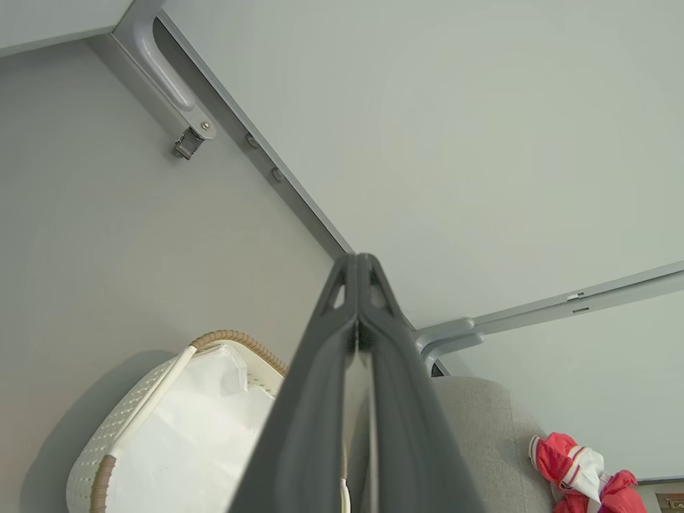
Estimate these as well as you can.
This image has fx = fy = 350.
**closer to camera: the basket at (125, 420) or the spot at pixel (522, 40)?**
The basket at (125, 420) is nearer the lens.

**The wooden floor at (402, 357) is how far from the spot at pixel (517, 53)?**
I don't see any wooden floor in this image.

